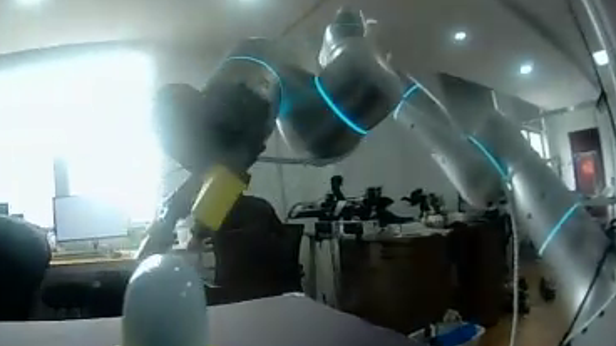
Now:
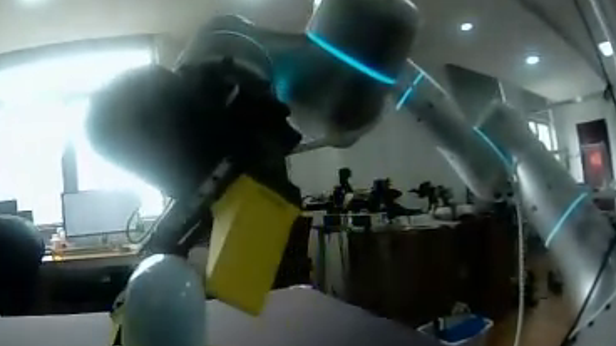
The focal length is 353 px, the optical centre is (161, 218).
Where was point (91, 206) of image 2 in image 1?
[82, 210]
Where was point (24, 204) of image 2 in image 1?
[15, 208]
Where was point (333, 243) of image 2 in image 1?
[325, 250]
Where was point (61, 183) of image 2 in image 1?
[52, 187]
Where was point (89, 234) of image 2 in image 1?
[80, 239]
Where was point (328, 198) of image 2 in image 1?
[320, 205]
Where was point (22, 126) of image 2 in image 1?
[15, 129]
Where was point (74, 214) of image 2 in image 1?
[65, 219]
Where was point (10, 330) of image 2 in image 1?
[5, 333]
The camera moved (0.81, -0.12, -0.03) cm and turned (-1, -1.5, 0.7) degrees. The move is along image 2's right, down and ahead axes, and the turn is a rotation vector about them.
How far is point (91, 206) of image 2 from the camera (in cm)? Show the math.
In image 1: (82, 210)
Lens distortion: small
With the camera's turn undone = (82, 210) rotated by (1, 1.5, -0.7) degrees = (91, 205)
Parallax in y = 205 − 206 = -1 px, too small to triangulate
Depth ≈ 247.2 cm
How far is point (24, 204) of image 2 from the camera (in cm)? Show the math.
In image 1: (15, 208)
Lens distortion: too large to triangulate
Depth ≈ 272.5 cm
